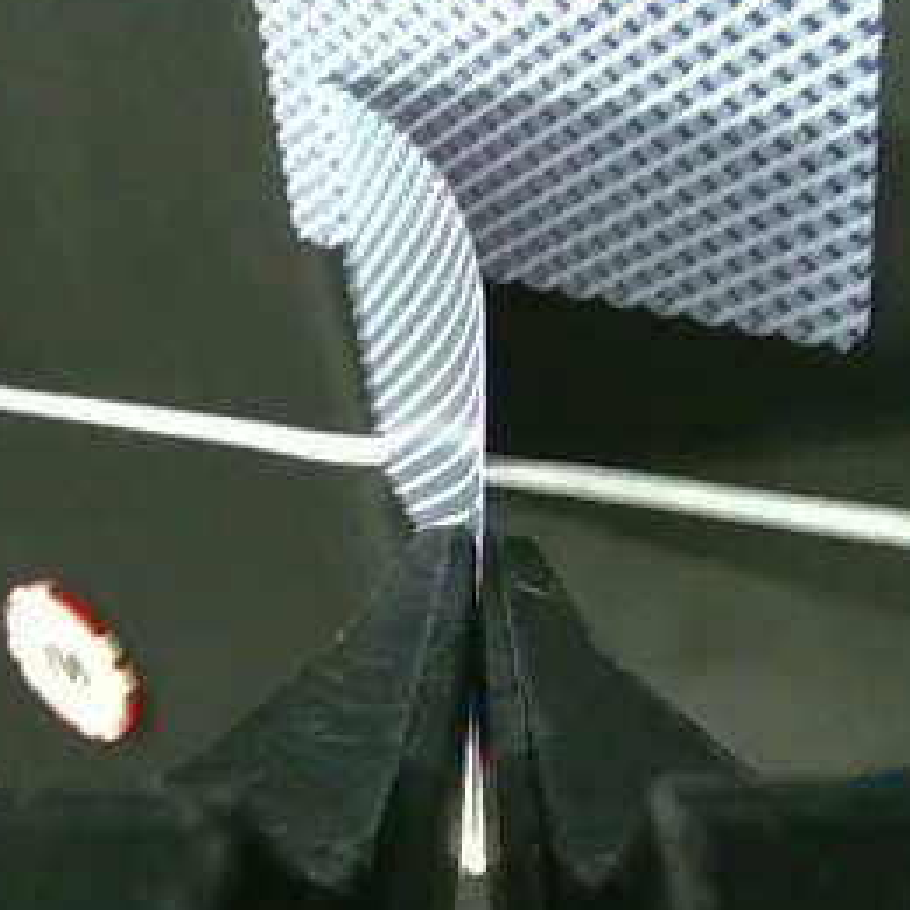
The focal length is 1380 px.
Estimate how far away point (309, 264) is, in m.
0.207
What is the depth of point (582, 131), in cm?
16.8
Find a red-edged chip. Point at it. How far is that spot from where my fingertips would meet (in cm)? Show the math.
Where the fingertips would meet: at (476, 564), depth: about 14.9 cm
Red-edged chip: at (78, 666), depth: about 30.3 cm
Ahead = object depth - fingertip depth = 30.3 - 14.9 = 15.4 cm
Right of the fingertips: about -9.1 cm
Down from the fingertips: about 4.2 cm
Total distance = sqrt(ahead^2 + right^2 + down^2) = sqrt(15.4^2 + (-9.1)^2 + 4.2^2) = 18.4 cm
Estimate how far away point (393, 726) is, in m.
0.091
